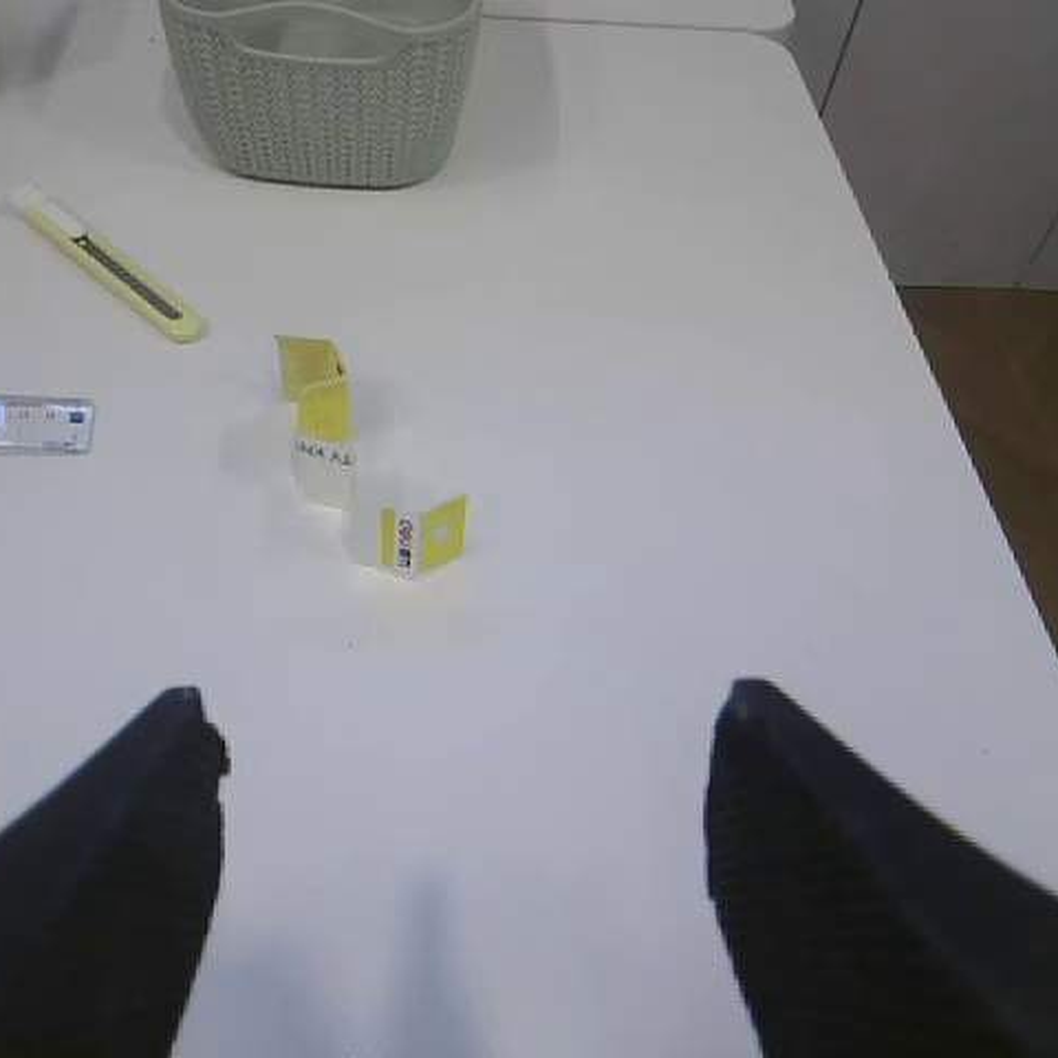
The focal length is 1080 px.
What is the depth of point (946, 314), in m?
1.615
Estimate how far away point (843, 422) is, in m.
0.477
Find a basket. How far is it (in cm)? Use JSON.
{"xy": [340, 93], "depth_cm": 50.6}
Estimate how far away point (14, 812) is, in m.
0.341
